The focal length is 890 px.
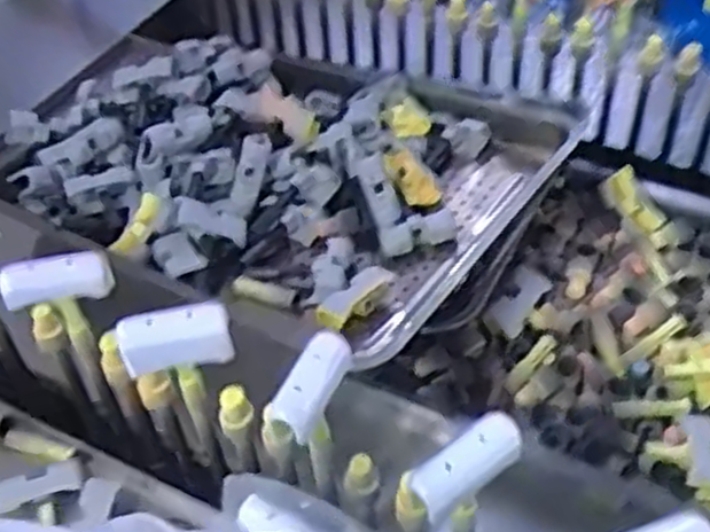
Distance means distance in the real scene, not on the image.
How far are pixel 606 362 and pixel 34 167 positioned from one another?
2.032ft

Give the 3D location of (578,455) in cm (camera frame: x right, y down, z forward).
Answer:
(20.0, 17.0, 78.9)

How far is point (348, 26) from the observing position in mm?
1153

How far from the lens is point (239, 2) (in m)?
1.301

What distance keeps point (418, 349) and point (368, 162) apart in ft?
0.637

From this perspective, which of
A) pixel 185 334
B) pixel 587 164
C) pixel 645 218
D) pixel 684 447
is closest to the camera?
pixel 185 334

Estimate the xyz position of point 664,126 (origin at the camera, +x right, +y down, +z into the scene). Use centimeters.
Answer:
(36.2, -16.3, 102.7)

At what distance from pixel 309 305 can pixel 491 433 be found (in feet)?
1.006

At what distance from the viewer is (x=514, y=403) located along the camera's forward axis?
825 mm

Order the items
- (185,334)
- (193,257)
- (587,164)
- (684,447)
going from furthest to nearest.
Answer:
1. (587,164)
2. (193,257)
3. (684,447)
4. (185,334)

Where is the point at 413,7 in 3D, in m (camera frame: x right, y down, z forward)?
(0.071, -0.313, 1.072)

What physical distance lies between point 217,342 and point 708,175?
67.2cm

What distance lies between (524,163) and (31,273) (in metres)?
0.512

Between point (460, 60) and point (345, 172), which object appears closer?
point (345, 172)

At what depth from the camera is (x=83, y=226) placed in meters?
0.938

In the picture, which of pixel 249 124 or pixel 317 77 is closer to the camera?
pixel 249 124

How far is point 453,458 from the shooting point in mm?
537

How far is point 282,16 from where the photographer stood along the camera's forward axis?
1140 mm

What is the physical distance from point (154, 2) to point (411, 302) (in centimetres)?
74.4

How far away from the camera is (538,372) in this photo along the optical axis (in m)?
0.840

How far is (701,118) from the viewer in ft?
3.272

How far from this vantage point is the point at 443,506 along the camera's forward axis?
20.99 inches
